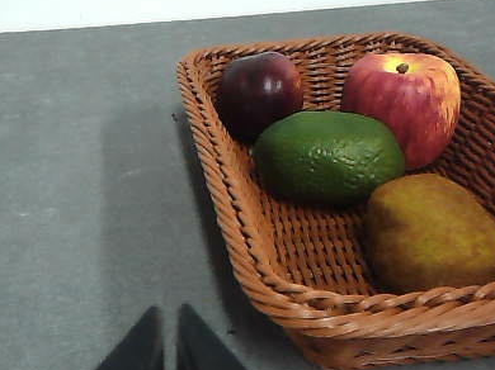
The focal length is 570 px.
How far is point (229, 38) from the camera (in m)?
0.650
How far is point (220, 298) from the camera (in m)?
0.298
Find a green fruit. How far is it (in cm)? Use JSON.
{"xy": [315, 157], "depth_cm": 31.8}
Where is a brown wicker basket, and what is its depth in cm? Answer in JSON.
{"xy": [297, 260], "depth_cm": 30.5}
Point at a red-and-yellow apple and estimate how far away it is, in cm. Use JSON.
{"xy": [405, 89], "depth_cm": 34.0}
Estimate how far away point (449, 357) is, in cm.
24.0
